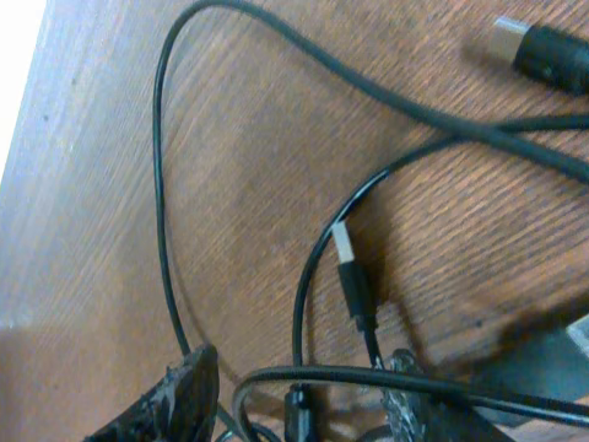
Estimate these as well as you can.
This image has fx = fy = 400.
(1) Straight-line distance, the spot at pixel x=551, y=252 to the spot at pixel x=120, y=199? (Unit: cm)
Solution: Estimated: 23.9 cm.
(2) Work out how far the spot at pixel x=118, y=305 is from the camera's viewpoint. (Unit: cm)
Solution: 26.3 cm, roughly.
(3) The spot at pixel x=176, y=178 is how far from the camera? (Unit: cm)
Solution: Looks like 20.9 cm.
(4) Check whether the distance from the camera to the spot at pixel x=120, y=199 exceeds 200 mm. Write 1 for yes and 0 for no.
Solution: 1
